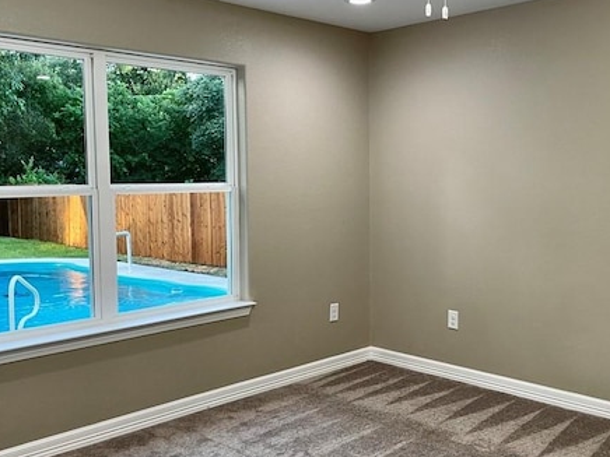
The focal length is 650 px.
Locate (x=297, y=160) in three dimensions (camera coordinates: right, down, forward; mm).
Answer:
(-47, -450, 4236)

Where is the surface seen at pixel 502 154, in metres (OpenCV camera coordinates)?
(1.21, -0.45, 3.87)

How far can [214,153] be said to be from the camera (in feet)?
13.2

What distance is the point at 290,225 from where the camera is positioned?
4.23 m

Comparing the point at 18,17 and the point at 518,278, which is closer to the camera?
the point at 18,17

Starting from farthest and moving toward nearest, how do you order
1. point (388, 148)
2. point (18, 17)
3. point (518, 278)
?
point (388, 148) > point (518, 278) > point (18, 17)

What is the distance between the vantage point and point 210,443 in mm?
3332

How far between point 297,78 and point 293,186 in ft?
2.30

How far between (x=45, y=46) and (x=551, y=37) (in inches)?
107

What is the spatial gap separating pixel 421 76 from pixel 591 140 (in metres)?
1.26

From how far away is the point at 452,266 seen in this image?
4196 mm

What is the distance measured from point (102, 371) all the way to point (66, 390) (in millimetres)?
198

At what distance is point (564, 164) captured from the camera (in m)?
3.58

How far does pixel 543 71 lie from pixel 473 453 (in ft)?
7.04

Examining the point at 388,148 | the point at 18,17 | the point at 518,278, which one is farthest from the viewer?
the point at 388,148

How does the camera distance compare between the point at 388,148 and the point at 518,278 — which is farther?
the point at 388,148

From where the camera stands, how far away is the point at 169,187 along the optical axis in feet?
12.5

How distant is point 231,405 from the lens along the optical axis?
3.86 metres

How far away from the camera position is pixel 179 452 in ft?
10.6

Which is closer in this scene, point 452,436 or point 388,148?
point 452,436

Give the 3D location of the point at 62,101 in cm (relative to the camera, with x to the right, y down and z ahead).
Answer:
(-122, -65, 336)

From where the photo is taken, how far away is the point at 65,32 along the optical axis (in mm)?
3218

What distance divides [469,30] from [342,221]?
152cm
